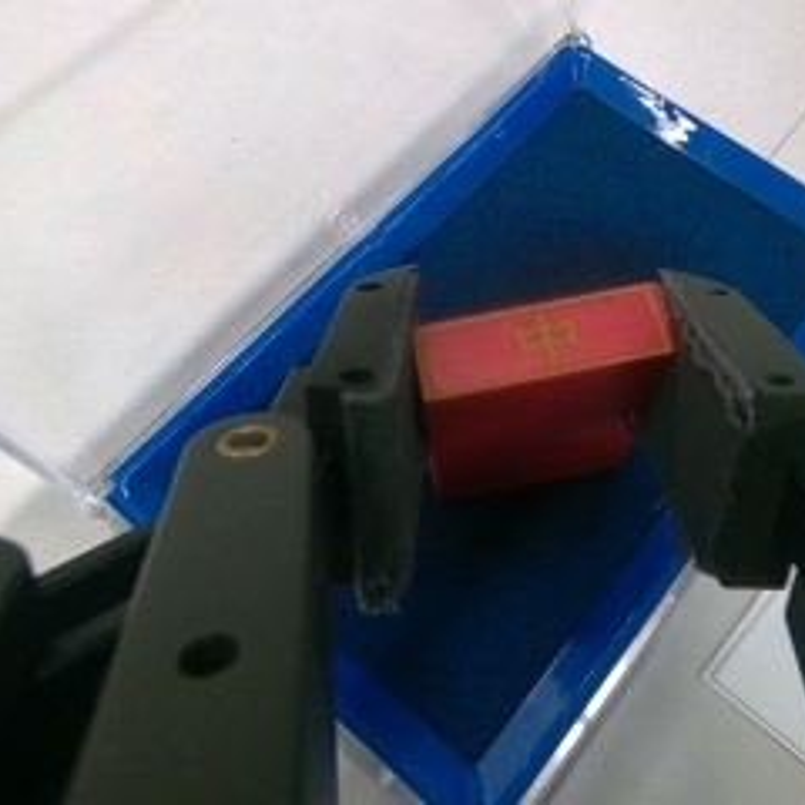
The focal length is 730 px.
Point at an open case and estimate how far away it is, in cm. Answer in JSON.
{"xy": [712, 236], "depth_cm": 14.4}
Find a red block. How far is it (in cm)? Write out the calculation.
Location: (538, 390)
Edge pixels: (424, 413), (668, 368)
Apparent span = √((668 - 424)² + (413 - 368)²) = 248 px
Physical span ≈ 3.0 cm
Depth = focal length × physical span / apparent span = 730 × 3.0 / 248 = 8.8 cm
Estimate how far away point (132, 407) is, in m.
0.143
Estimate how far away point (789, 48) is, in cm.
18.1
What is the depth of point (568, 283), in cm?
13.9
